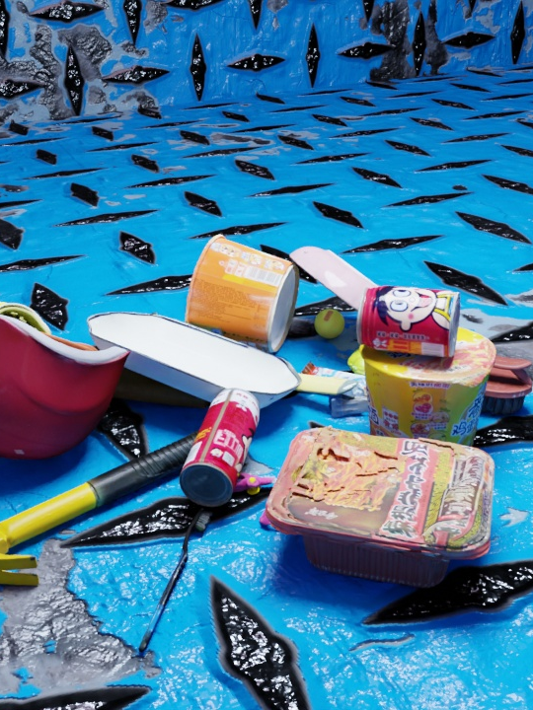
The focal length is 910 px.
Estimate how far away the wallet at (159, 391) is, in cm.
111.5
